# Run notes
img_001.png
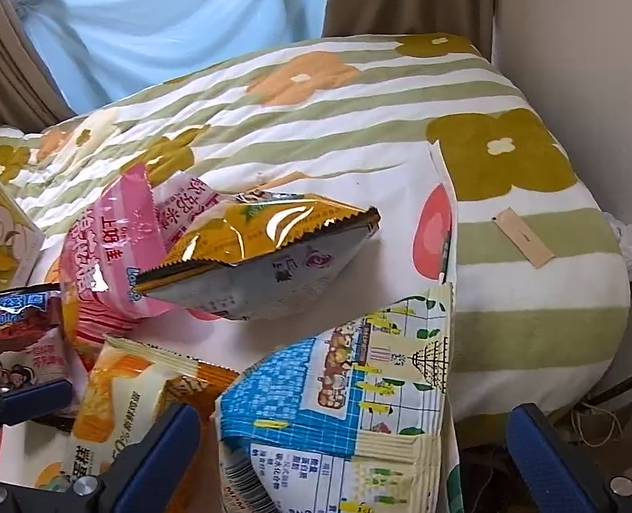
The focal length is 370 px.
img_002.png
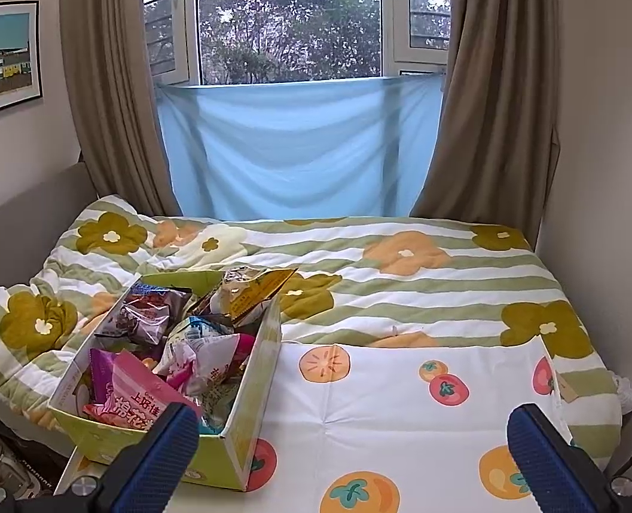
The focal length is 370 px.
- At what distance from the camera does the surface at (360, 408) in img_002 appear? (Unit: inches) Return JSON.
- {"value_in": 17.4}
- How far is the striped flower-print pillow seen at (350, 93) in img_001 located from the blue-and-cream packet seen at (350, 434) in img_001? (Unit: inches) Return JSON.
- {"value_in": 29.1}
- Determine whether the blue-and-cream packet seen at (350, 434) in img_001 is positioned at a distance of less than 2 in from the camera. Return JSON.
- {"value": false}
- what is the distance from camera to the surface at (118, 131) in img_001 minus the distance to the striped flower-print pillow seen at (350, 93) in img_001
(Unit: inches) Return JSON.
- {"value_in": 7.2}
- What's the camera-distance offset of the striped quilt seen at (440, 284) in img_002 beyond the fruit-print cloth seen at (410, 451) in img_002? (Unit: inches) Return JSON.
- {"value_in": 23.9}
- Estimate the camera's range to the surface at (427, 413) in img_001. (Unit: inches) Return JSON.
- {"value_in": 4.2}
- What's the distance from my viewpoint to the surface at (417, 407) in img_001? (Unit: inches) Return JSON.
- {"value_in": 4.2}
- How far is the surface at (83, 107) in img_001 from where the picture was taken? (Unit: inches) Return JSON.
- {"value_in": 50.2}
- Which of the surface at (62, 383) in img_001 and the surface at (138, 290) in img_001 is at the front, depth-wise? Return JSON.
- {"value": "surface at (138, 290) in img_001"}
